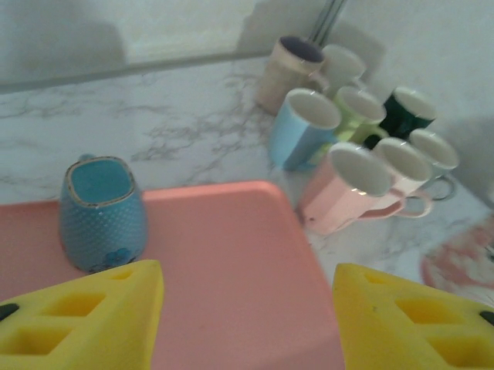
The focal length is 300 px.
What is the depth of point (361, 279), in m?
0.078
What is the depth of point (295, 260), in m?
0.378
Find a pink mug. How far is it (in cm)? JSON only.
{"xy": [326, 193], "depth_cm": 35.3}
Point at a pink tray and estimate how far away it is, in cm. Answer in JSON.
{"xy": [249, 304], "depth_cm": 32.7}
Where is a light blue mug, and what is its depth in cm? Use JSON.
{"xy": [307, 123], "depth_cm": 39.2}
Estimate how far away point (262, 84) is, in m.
0.541
